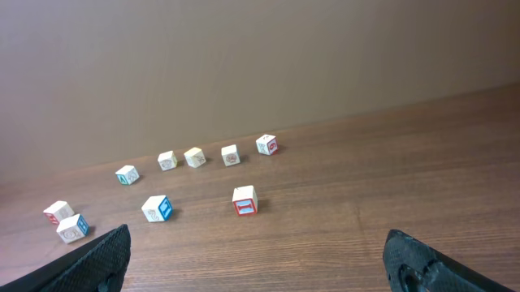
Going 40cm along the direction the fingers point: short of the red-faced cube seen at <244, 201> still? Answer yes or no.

No

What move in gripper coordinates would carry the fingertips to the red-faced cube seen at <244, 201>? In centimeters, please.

2.0cm to the left, 15.9cm down, 23.8cm forward

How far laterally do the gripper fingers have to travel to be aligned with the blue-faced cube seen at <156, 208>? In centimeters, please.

15.8cm to the left

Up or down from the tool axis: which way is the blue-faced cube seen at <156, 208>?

Down

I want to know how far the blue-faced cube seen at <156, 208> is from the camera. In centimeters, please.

40.7cm

